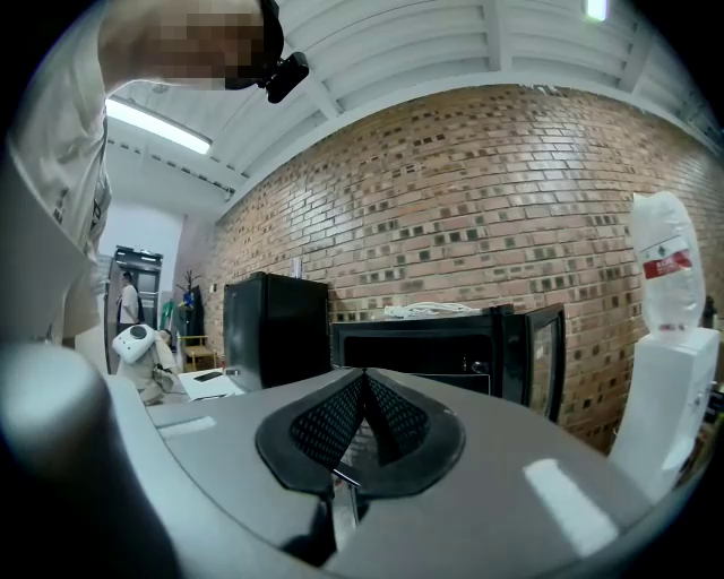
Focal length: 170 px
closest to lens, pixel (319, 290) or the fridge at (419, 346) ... The fridge at (419, 346).
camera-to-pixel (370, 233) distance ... 837 millimetres.
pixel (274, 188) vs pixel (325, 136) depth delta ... 212 millimetres.
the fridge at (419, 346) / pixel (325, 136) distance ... 1657 millimetres.
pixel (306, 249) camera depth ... 1034 millimetres.
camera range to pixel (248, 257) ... 1393 millimetres.
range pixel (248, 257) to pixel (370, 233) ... 1234 millimetres.
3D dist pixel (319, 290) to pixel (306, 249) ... 352 millimetres.
